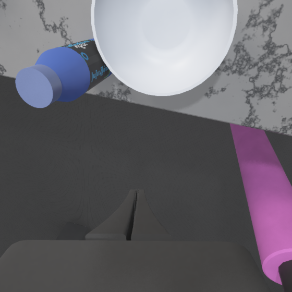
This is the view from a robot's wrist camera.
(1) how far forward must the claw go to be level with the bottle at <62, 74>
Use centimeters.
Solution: 3.7cm
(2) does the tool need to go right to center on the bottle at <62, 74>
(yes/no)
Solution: no
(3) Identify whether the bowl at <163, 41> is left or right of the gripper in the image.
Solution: right
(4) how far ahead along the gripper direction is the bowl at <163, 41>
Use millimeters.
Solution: 116mm
